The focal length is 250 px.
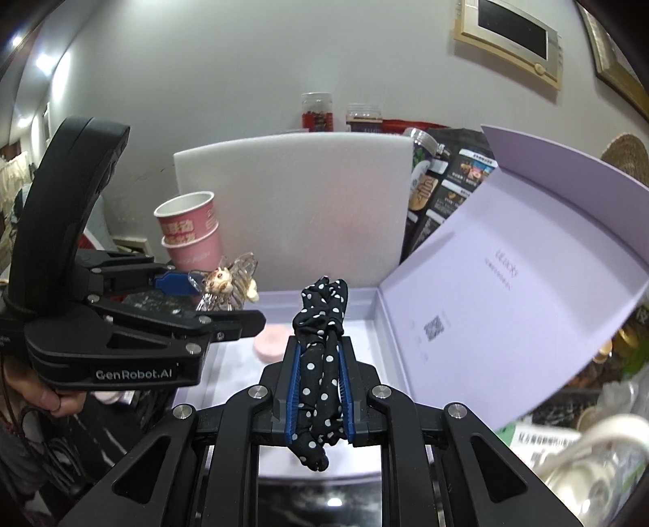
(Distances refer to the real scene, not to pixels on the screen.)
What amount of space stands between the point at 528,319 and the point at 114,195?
130.0 cm

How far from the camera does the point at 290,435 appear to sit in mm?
66

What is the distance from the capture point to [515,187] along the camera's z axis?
0.188 m

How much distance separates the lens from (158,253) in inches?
33.92

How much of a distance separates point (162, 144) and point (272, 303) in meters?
0.647

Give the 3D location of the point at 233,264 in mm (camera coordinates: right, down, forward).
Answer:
(-62, -9, 172)

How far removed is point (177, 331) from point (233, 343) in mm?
232

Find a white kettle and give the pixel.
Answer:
(600, 466)

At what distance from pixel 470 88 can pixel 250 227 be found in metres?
0.460

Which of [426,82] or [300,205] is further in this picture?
[426,82]

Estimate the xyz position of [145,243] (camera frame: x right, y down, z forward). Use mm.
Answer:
(-725, -139, 847)

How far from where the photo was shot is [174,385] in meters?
0.084

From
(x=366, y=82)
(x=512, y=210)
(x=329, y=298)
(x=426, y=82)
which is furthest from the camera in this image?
(x=366, y=82)

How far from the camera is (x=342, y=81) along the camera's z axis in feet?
1.203

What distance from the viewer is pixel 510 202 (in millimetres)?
189

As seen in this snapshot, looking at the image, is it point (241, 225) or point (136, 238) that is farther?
point (136, 238)

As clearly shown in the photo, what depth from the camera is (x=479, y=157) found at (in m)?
0.247

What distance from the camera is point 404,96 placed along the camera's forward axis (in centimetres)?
34.9

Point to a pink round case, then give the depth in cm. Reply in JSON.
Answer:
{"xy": [270, 345], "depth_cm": 29.1}

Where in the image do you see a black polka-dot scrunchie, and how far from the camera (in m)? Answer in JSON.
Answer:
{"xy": [321, 345], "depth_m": 0.109}
